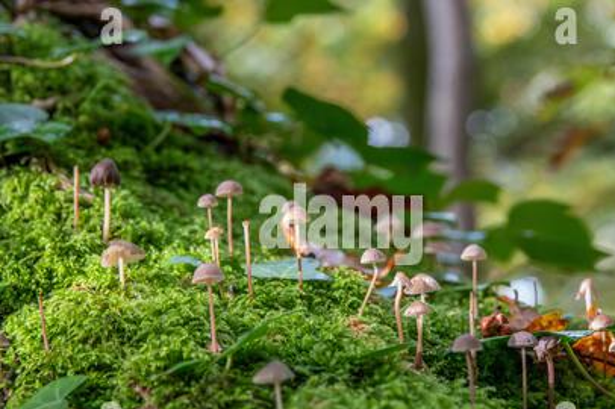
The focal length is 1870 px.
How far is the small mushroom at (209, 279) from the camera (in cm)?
62.9
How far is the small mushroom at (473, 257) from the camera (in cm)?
67.2
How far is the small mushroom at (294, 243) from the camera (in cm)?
68.6
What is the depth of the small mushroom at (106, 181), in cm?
67.9
